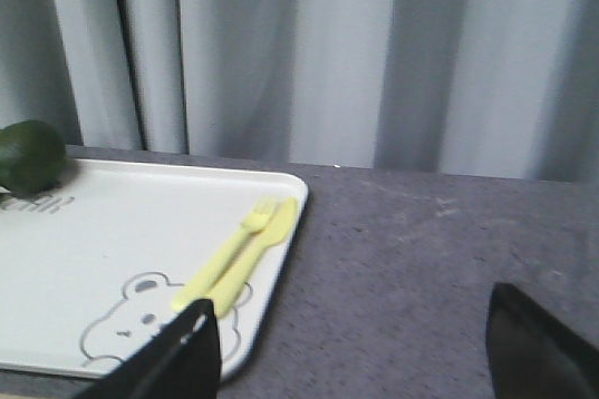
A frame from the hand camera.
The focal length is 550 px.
Query: I need to know whether the tray @ (60, 297) is less than 26 centimetres from the hand's fingertips. Reply YES or NO.
Result: NO.
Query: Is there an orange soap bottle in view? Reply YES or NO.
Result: NO.
